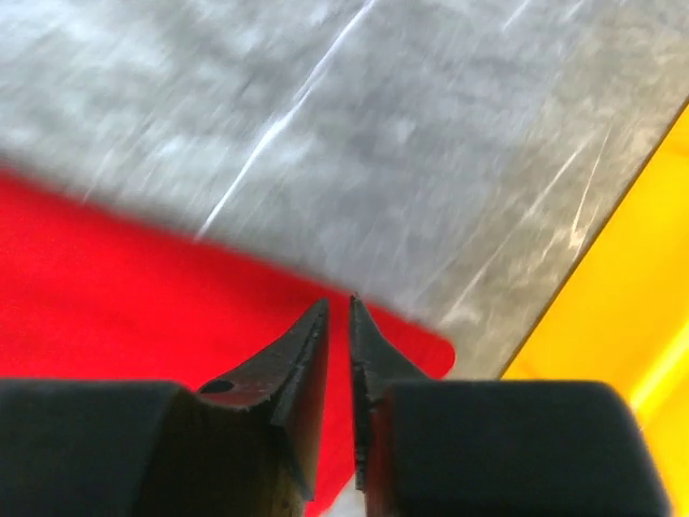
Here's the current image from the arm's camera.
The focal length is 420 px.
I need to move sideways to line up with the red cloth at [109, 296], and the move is 7.3 centimetres to the left.
